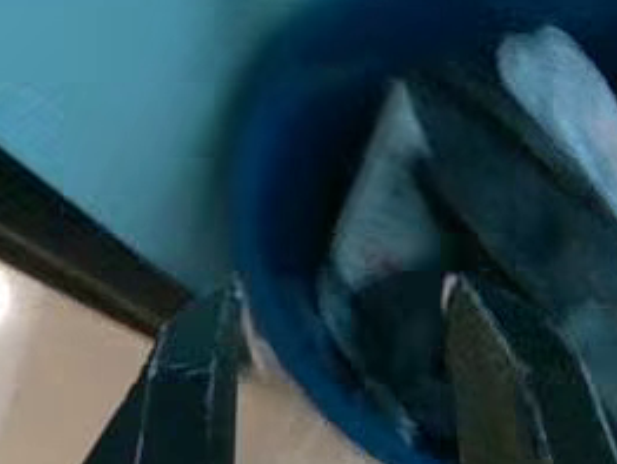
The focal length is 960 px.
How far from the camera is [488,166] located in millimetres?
525

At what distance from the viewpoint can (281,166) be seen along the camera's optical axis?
51.9 cm

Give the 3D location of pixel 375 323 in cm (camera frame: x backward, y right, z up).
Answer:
(-53.3, 3.6, -5.0)

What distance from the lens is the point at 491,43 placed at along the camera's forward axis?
1.880 ft

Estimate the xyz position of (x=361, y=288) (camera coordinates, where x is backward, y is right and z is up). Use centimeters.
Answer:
(-54.1, 2.9, -3.1)

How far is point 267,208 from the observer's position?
49.1cm

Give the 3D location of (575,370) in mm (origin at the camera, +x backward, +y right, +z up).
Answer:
(-89, 24, -12)

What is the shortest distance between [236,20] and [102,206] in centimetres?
11.8

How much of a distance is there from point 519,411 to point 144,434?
32 mm

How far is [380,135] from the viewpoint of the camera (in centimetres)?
55.9

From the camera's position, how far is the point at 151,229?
18.79 inches

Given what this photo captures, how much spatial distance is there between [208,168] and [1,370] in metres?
0.35

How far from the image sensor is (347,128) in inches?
22.60

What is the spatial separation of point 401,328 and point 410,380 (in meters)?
0.03

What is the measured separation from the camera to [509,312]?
98 mm

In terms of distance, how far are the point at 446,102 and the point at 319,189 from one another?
0.09 meters

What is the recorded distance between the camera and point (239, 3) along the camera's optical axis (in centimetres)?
45.5
